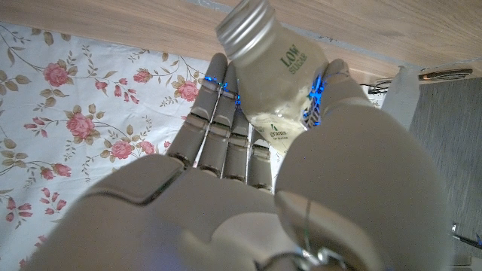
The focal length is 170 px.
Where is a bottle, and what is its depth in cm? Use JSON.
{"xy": [280, 61], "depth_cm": 9.9}
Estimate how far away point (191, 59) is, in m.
0.47
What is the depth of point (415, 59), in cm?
38.5
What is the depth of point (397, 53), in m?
0.36
